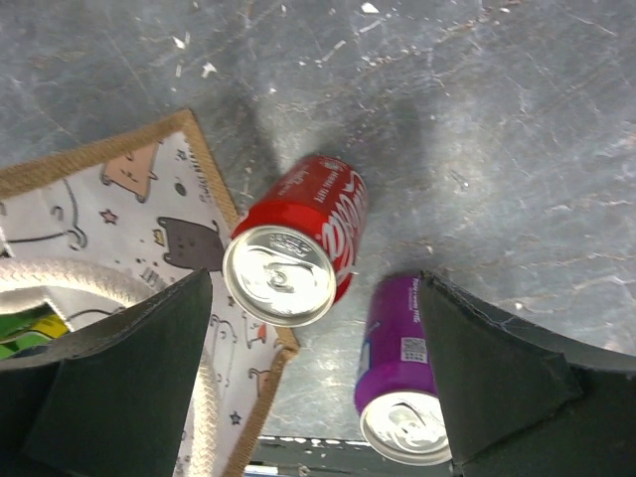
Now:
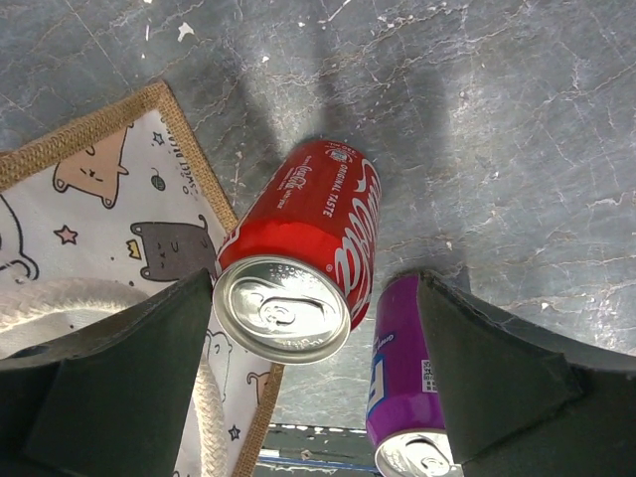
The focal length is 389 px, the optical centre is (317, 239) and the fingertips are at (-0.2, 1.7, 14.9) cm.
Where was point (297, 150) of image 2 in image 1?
[297, 164]
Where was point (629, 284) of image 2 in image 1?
[590, 284]
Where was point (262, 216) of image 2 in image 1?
[267, 200]
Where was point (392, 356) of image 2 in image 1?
[377, 337]
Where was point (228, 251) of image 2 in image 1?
[238, 228]
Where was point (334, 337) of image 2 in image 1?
[323, 303]
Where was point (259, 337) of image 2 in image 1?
[260, 302]
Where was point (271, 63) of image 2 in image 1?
[277, 94]
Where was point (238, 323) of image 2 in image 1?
[243, 290]
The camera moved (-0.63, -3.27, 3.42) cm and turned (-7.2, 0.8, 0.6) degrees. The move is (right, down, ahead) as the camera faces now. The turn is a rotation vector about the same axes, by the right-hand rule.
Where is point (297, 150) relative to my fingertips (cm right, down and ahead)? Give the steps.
Match in image 1: (297, 164)
Lens distortion: small
Corrected for the turn = (297, 164) rotated by (7.2, -0.8, -0.6) degrees = (290, 112)
Disparity in y = 112 − 150 = -38 px
Pixels from centre = 112 − 239 = -127 px
Depth = (focal length × move down − pixels from centre × move ahead) / disparity = (389 × (-3.27) − (-127) × 3.42) / (-38) = (-1272.03 − (-434.34)) / (-38) = -837.69 / (-38) = 22.0 cm
Right of the camera = (x − centre x) × depth / focal length = (297 − 317) × 22.0 / 389 = -1.1 cm
Down from the camera = (y − centre y) × depth / focal length = (150 − 239) × 22.0 / 389 = -5.0 cm
From the fingertips = (right, down, depth) − fingertips = (-1.1, -5.0, 22.0) − (-0.2, 1.7, 14.9) = (-0.9, -6.7, 7.1) cm
Between the fingers? no
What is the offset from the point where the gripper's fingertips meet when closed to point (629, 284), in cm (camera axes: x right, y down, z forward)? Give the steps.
Match in image 1: (590, 284)
Lens distortion: small
Corrected for the turn = (590, 284) rotated by (7.2, -0.8, -0.6) degrees = (581, 232)
Disparity in y = 232 − 284 = -52 px
Pixels from centre = 232 − 239 = -7 px
Depth = (focal length × move down − pixels from centre × move ahead) / disparity = (389 × (-3.27) − (-7) × 3.42) / (-52) = (-1272.03 − (-23.94)) / (-52) = -1248.09 / (-52) = 24.0 cm
Right of the camera ≈ 19.5 cm
Down from the camera ≈ 2.8 cm
From the fingertips = (right, down, depth) − fingertips = (19.5, 2.8, 24.0) − (-0.2, 1.7, 14.9) = (19.7, 1.1, 9.1) cm
Between the fingers? no
